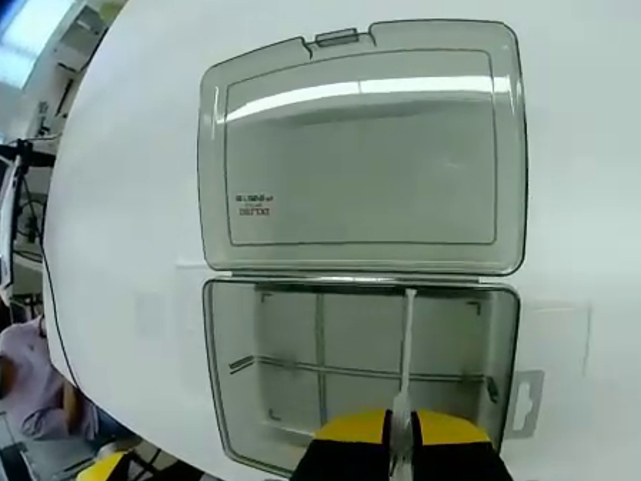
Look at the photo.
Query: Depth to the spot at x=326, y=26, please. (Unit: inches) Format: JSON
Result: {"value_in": 8}
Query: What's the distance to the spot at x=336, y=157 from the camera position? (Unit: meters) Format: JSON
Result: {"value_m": 0.14}
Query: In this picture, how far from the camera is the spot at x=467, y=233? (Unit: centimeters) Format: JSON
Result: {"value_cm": 12}
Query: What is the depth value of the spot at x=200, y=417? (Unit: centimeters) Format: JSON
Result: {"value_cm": 22}
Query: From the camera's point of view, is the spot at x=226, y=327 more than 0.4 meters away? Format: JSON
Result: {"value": false}
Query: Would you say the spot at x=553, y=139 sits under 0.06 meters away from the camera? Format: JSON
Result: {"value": false}
